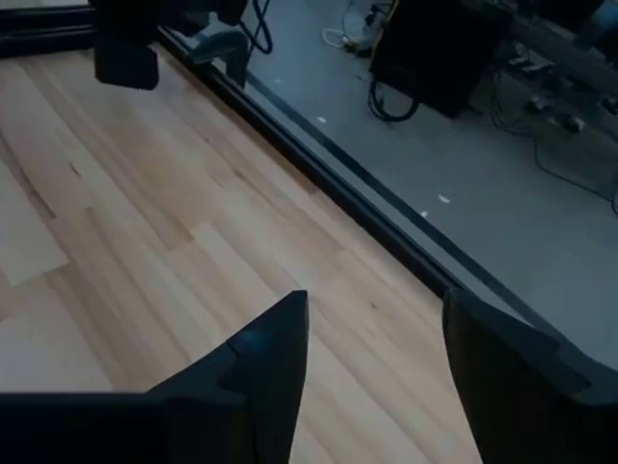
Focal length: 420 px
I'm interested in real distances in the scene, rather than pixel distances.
Question: How far apart, point to point, are the spot at [444, 200] and the spot at [317, 344]? Round it.
Answer: 66 inches.

Question: How far apart, point to point, are the spot at [218, 249] and the spot at [413, 441]? Round it.
Answer: 9 inches.

Question: How far apart, point to point, are the spot at [462, 251] and the spot at [483, 125]? Round it.
Answer: 45 inches.

Question: Find the depth of the spot at [413, 441]. Round it.
Answer: 12 inches.

Question: Would you say the spot at [483, 125] sits under 60 inches away from the camera? Write 1 for yes and 0 for no.
Answer: 0

